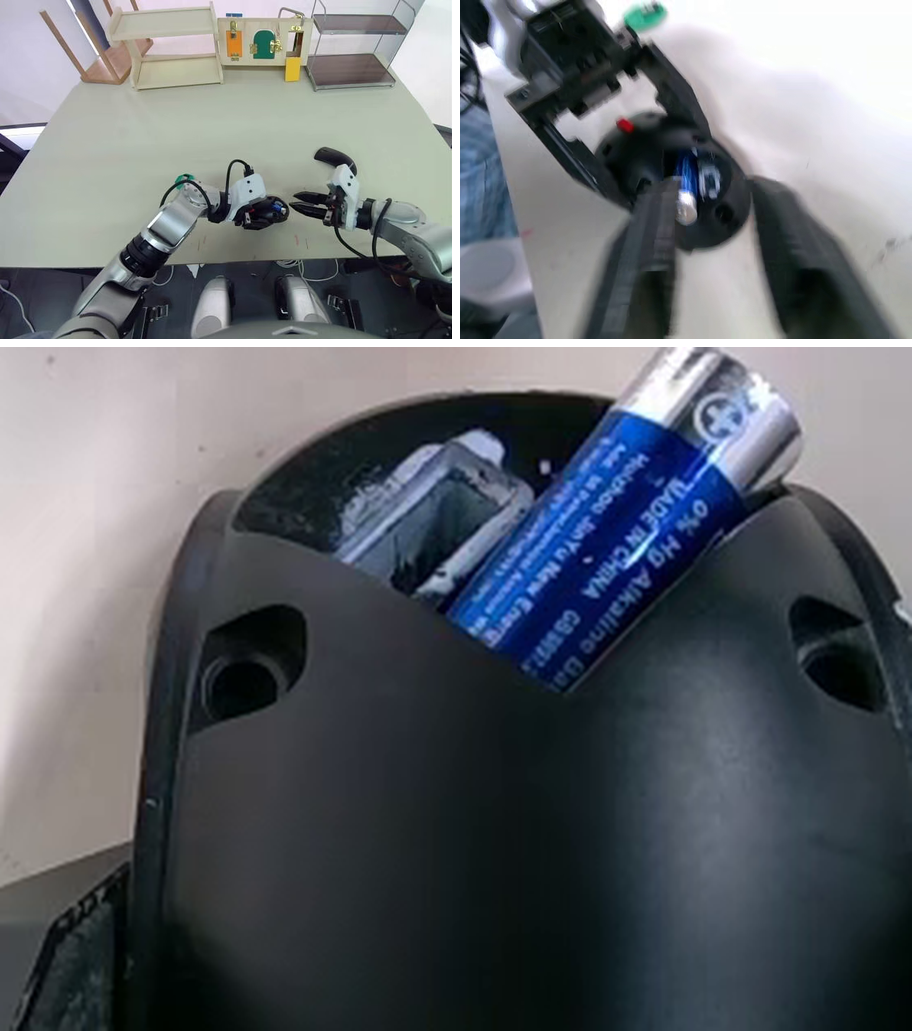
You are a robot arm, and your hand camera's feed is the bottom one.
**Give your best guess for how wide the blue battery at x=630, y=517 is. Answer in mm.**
11 mm

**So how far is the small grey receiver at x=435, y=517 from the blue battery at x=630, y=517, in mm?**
16 mm

